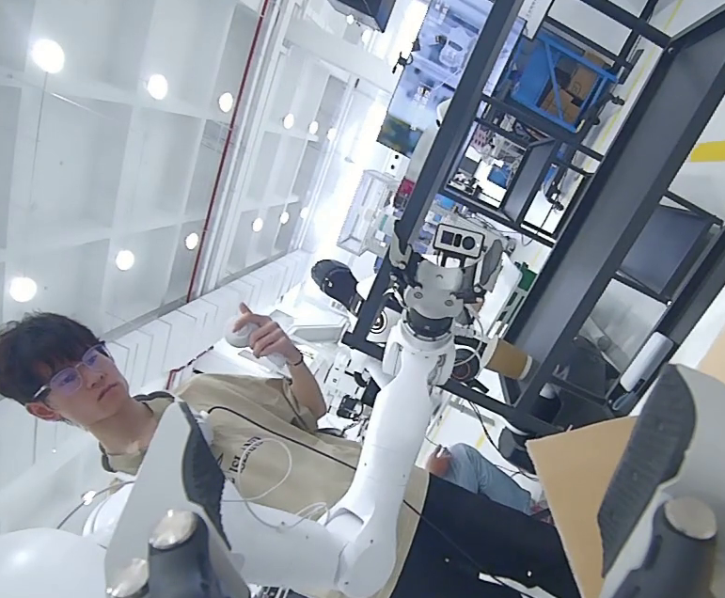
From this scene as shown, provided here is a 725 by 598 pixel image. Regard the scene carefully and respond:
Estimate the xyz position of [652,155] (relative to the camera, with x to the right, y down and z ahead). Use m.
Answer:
(0.499, -0.252, 0.759)

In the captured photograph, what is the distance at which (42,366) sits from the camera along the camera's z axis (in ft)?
2.792

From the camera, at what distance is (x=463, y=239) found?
612 millimetres

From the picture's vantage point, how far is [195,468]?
9.6 cm

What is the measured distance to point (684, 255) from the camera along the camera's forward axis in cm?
129.1

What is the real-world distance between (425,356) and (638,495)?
57.0 cm

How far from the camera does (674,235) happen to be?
4.618ft

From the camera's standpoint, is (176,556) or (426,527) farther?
(426,527)

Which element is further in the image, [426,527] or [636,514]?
[426,527]

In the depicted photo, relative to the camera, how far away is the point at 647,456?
79mm

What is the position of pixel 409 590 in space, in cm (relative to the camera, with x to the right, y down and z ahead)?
(8.6, 61.7, 88.3)

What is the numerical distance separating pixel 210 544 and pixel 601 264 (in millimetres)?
792

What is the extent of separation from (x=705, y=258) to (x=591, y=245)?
0.425 meters

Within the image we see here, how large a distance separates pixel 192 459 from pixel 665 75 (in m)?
1.144

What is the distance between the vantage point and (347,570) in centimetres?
64.8

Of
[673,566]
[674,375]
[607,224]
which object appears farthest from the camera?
[607,224]

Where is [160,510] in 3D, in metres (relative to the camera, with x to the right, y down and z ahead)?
(-0.038, 0.040, 0.087)

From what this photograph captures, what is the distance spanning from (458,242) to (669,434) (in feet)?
1.813

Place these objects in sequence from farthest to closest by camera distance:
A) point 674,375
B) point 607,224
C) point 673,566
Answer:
point 607,224, point 674,375, point 673,566

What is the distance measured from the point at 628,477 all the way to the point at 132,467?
3.232 ft

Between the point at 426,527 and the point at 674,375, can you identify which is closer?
the point at 674,375

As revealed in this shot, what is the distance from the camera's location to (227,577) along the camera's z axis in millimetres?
77

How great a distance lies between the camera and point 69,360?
34.13 inches
